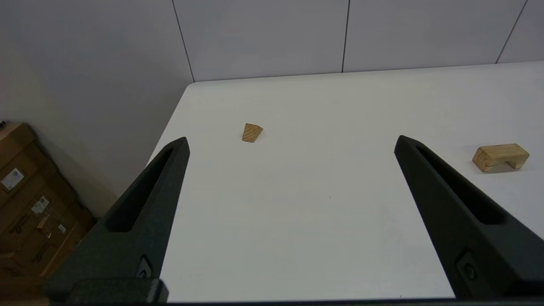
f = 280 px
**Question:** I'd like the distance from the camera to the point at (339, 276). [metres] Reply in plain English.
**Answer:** Somewhere near 0.319 m.

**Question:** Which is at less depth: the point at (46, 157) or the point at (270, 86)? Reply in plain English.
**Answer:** The closer one is the point at (270, 86).

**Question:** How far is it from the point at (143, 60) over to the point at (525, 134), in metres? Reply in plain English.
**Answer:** It comes to 0.854 m.

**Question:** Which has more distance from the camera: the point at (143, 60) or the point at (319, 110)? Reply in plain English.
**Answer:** It would be the point at (143, 60).

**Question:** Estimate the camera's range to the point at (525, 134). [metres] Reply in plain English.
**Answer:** Somewhere near 0.494 m.

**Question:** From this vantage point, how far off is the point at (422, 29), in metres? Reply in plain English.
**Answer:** The depth is 0.652 m.

